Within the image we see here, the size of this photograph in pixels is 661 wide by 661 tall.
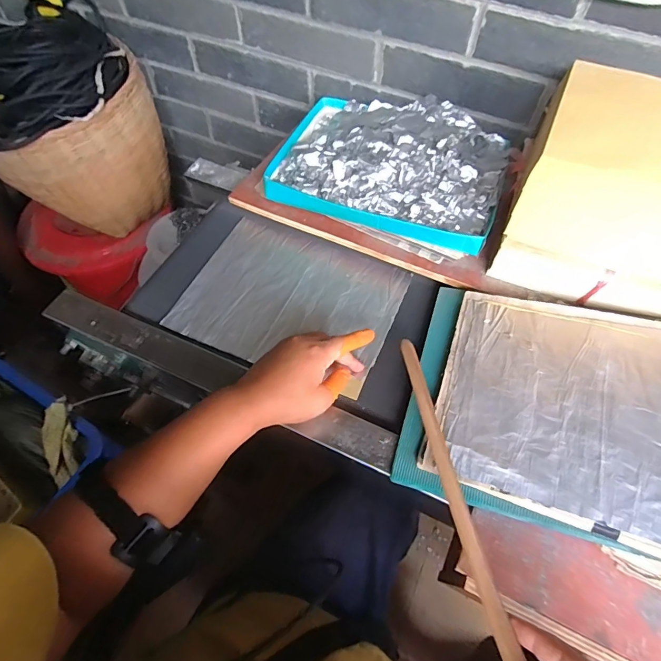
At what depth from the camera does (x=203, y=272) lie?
554mm

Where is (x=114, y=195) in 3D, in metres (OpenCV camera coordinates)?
(-0.420, -0.263, 0.826)

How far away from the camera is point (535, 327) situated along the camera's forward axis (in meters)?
0.434

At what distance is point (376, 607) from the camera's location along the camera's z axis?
47.3 cm

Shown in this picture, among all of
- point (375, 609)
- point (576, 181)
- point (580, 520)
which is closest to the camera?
point (580, 520)

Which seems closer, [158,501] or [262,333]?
[158,501]

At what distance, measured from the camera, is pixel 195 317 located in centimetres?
51.7

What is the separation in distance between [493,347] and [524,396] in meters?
0.061

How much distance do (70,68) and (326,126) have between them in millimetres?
414

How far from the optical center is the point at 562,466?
0.349 meters

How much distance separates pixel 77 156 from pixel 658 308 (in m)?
0.874

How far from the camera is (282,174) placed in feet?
1.908

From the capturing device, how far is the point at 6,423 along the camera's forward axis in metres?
0.876

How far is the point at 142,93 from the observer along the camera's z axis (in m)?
0.757

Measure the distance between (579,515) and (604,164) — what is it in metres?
0.318

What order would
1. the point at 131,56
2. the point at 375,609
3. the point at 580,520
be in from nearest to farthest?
the point at 580,520
the point at 375,609
the point at 131,56

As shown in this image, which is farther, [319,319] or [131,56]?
[131,56]

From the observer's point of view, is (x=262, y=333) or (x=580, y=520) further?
(x=262, y=333)

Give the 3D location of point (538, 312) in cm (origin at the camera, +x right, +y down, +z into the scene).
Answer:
(22.3, -1.9, 44.5)

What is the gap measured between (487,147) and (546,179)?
21.8 cm

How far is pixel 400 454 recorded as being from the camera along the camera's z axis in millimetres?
394

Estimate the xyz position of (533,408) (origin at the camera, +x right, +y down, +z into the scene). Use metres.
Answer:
(0.187, 0.072, 0.382)

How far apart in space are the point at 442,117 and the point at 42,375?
981 mm
